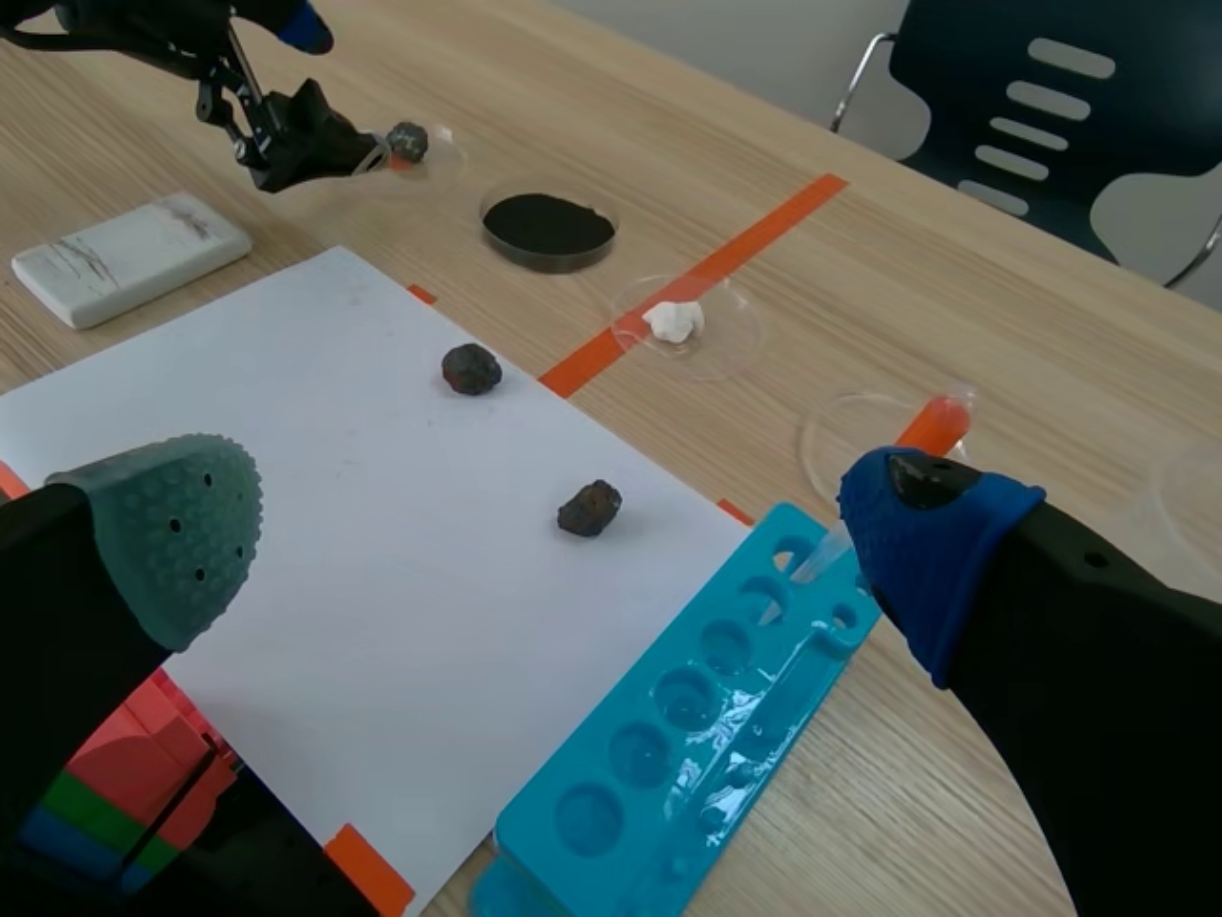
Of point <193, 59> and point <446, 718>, point <193, 59> is higher.
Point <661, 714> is 72 millimetres above the work surface.
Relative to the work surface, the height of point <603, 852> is 72 millimetres.
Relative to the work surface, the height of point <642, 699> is 72 millimetres.
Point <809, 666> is 67 millimetres above the work surface.
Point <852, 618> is 70 millimetres above the work surface.
